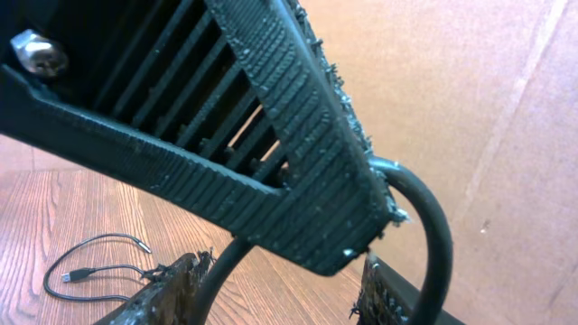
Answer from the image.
* **the spot at (x=356, y=73) camera range:** 62.8 cm
* **depth of the spot at (x=520, y=127):** 38.3 cm
* **the spot at (x=420, y=224) vs the spot at (x=37, y=203) closest:** the spot at (x=420, y=224)
* **camera depth of the spot at (x=471, y=171):** 43.4 cm
* **camera depth of the spot at (x=489, y=146):** 41.5 cm
* **the spot at (x=520, y=127) / the spot at (x=498, y=254) distance:** 17.7 cm
* **the spot at (x=498, y=254) distance to camera:** 40.7 cm
